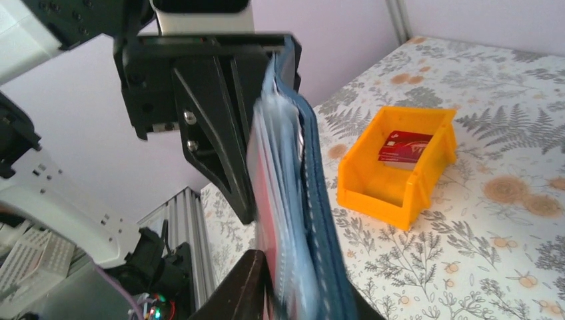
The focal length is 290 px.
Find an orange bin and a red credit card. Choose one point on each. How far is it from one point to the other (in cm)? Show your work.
Orange bin: at (383, 191), depth: about 46.3 cm
Red credit card: at (405, 146), depth: about 46.2 cm
Gap in the image plane: about 8.2 cm
Depth gap = 46.3 - 46.2 = 0.1 cm
Distance = sqrt(gap in the image plane^2 + depth gap^2) = sqrt(8.2^2 + 0.1^2) = 8.2 cm
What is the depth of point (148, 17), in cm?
21.2
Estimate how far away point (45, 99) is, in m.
0.586
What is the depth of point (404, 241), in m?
0.392
